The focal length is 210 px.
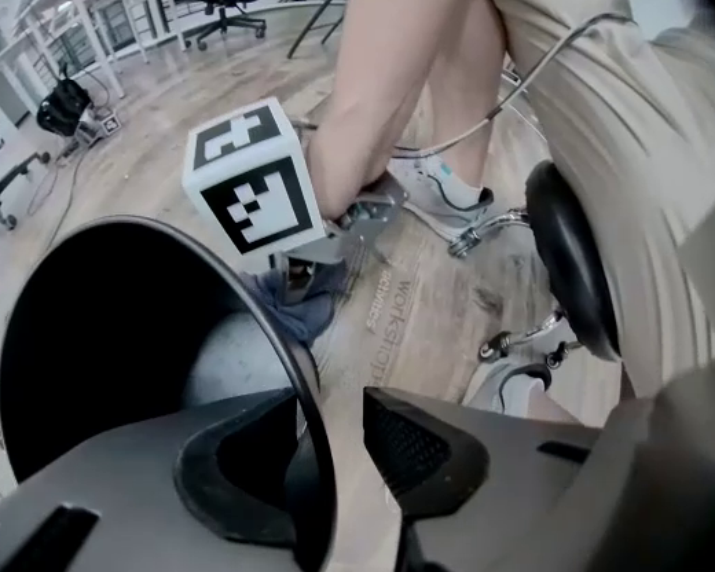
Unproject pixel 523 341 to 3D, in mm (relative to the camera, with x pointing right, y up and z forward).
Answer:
(267, -87, 287)

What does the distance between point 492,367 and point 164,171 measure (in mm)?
806

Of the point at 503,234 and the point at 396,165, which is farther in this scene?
the point at 503,234

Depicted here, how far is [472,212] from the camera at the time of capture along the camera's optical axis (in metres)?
0.34

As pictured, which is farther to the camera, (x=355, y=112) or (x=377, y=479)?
(x=377, y=479)

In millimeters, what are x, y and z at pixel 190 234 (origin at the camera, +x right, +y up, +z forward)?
(-305, 98, 307)

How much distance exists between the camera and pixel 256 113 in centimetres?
9.7

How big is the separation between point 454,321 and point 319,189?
331mm

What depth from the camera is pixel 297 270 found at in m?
0.18

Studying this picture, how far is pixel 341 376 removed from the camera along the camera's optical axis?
0.29m

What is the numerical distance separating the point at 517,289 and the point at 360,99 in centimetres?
49.9

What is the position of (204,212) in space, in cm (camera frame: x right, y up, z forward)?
(-8.3, 4.1, 9.2)

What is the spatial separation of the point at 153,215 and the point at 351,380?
504 mm

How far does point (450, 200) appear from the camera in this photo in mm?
340

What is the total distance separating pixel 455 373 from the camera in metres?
0.33

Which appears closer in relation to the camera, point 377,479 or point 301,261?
point 301,261

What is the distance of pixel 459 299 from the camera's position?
379mm

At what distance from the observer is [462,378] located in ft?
1.09

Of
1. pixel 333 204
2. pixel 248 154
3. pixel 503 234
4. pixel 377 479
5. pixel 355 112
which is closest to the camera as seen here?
pixel 248 154

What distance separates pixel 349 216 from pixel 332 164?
48 mm

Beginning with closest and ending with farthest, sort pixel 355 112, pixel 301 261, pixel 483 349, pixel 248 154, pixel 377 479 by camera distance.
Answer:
pixel 248 154, pixel 355 112, pixel 301 261, pixel 377 479, pixel 483 349

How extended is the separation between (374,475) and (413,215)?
0.47 meters

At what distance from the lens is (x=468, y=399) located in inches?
12.00
